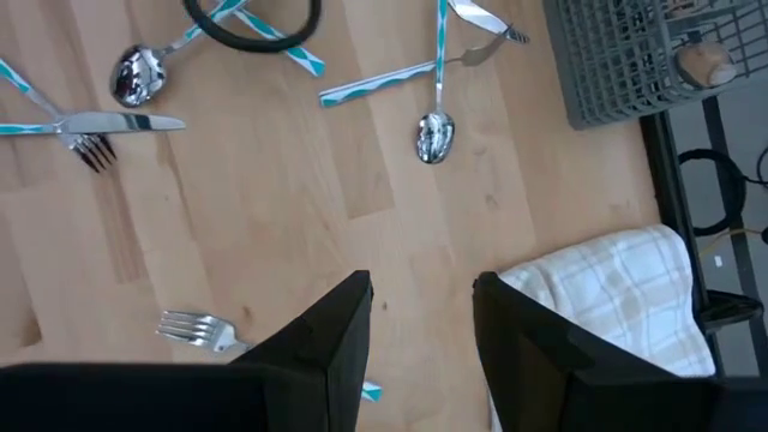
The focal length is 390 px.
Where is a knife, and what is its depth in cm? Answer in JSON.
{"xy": [84, 121], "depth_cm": 33.4}
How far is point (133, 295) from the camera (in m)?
0.342
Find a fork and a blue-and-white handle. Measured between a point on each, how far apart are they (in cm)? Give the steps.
Fork: pixel (89, 144), depth ≈ 33.4 cm
Blue-and-white handle: pixel (358, 89), depth ≈ 36.8 cm
Gap across the image ≈ 23.9 cm
Depth gap = 36.8 - 33.4 = 3.4 cm
Straight-line distance = sqrt(gap across the image^2 + depth gap^2) = sqrt(23.9^2 + 3.4^2) = 24.1 cm
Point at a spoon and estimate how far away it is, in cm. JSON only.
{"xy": [436, 124], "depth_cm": 37.7}
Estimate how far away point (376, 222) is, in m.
0.382
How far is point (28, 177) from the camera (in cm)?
32.8
